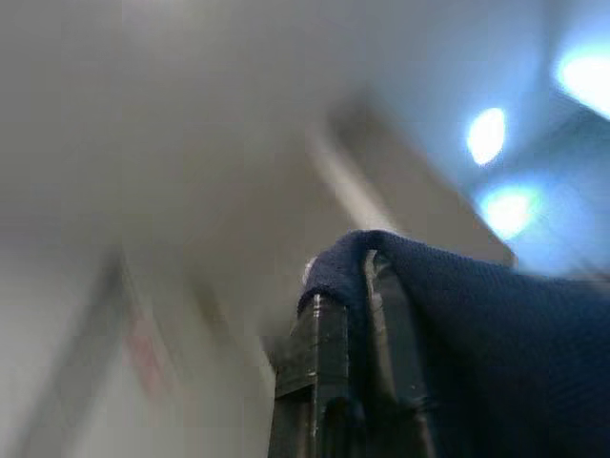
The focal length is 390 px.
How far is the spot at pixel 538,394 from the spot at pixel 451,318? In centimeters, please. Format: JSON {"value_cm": 1.8}
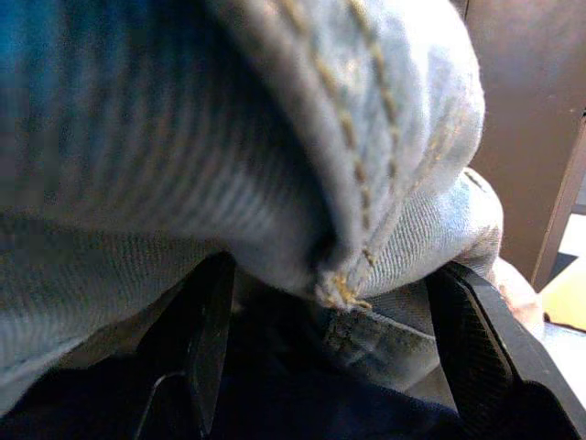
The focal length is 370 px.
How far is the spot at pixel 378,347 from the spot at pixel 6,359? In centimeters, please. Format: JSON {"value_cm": 9.2}
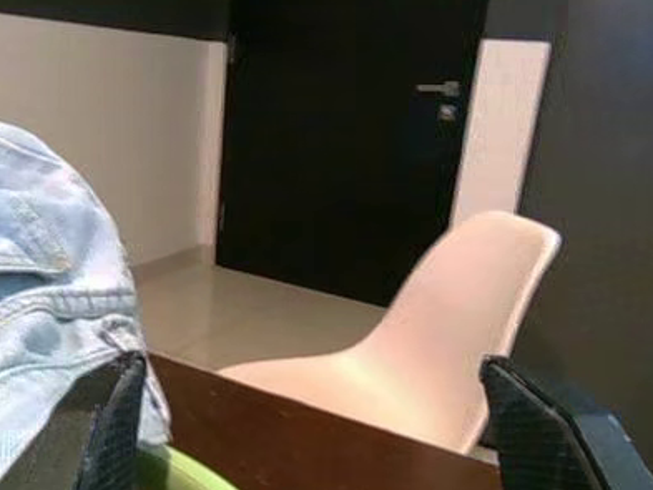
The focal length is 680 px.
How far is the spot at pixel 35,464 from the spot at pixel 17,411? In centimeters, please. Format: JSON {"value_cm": 12.9}
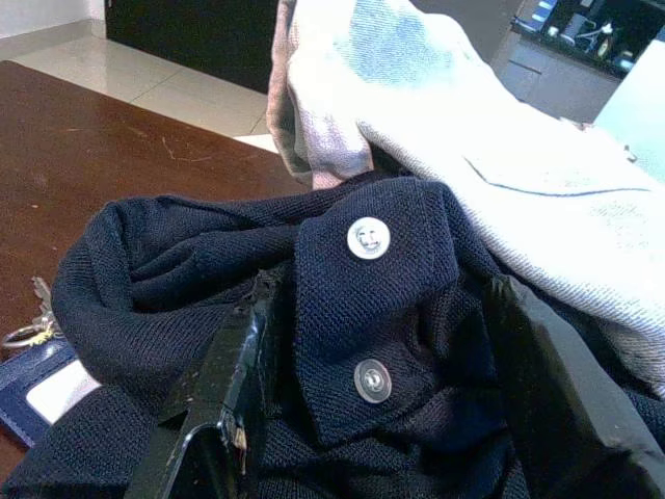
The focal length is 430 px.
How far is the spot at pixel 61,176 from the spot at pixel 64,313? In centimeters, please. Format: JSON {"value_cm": 26.0}
